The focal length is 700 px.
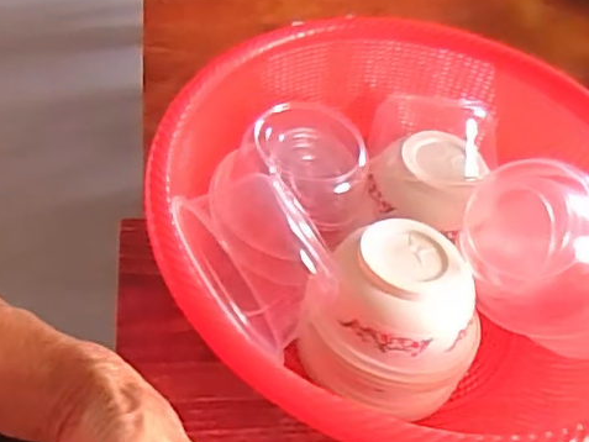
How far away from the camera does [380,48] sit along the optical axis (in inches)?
25.02

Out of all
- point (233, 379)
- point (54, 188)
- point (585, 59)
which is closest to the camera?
point (233, 379)

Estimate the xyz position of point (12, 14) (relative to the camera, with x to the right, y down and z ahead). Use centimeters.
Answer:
(-64.0, -46.8, 153.6)

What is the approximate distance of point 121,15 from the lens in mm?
1548

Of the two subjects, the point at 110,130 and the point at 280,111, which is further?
the point at 110,130

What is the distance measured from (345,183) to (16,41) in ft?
4.026

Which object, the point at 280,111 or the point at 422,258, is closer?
the point at 422,258

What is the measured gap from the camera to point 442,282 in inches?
17.13

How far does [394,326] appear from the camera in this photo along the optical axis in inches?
16.83

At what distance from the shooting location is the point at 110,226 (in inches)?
47.46

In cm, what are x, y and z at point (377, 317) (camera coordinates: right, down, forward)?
(4.9, 5.7, 43.0)

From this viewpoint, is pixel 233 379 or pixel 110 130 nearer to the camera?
pixel 233 379

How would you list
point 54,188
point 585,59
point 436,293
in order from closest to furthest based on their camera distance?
point 436,293 → point 585,59 → point 54,188

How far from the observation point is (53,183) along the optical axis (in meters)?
1.243

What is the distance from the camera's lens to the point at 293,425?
0.471 metres

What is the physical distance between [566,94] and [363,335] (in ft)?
0.821

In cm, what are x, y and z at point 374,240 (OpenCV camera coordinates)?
(5.0, 1.1, 45.1)

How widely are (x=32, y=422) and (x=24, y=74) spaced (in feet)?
4.126

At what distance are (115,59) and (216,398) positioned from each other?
1107 millimetres

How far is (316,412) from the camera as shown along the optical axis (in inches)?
13.84

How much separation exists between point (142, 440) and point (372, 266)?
0.668 ft

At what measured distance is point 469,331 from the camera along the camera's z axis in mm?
450

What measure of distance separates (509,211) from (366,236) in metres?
0.115
